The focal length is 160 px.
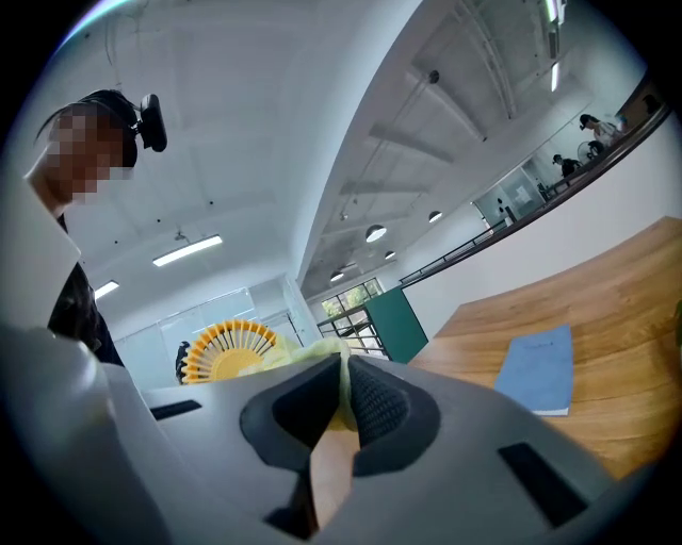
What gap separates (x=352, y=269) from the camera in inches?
243.90

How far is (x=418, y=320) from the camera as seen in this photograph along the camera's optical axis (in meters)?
1.04

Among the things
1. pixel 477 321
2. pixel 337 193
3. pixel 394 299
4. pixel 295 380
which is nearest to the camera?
pixel 295 380

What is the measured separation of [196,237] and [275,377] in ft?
13.75

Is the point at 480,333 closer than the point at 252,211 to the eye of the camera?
Yes

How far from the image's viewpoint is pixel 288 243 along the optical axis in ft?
11.77

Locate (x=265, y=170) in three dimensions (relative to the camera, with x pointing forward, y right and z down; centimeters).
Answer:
(238.1, -137.2, -185.9)

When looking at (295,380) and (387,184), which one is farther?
(387,184)

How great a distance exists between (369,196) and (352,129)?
3136mm

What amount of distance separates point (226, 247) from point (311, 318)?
262.8 centimetres

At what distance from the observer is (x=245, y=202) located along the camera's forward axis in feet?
9.05

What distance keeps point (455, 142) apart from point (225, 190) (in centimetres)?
533.7

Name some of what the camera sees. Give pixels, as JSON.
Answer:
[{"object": "pale yellow-green cloth", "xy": [320, 351]}]

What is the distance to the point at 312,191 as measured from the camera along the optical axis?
6.037 feet

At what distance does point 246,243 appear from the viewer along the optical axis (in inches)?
139.93

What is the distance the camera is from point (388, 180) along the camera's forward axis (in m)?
3.73

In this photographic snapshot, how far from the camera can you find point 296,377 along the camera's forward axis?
6.9 cm

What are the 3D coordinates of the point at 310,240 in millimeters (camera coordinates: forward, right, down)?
(2482, -525, -573)
